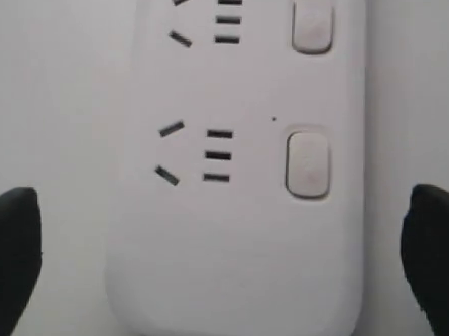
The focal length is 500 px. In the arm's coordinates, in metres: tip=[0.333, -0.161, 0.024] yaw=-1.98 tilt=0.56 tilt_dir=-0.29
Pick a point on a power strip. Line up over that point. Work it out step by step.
Power strip: at (241, 223)
Where the gripper would land: (229, 237)
Offset right in the picture ~ 0.004 m
Offset up in the picture ~ 0.004 m
Picture right, in the arm's axes = (cos(yaw), sin(yaw)) = (cos(-1.98), sin(-1.98)) = (-0.398, -0.917)
Picture up, in the arm's axes = (-sin(yaw), cos(yaw)) = (0.917, -0.398)
Move = offset right * picture right + offset up * picture up = 0.004 * (-0.398, -0.917) + 0.004 * (0.917, -0.398) = (0.002, -0.005) m
Goal = tip + move = (0.333, -0.161) + (0.002, -0.005) = (0.335, -0.166) m
Distance to move = sqrt(0.002**2 + (-0.005)**2) = 0.005 m
Lined up to begin with (within 0.02 m)? 0.005 < 0.02, so yes
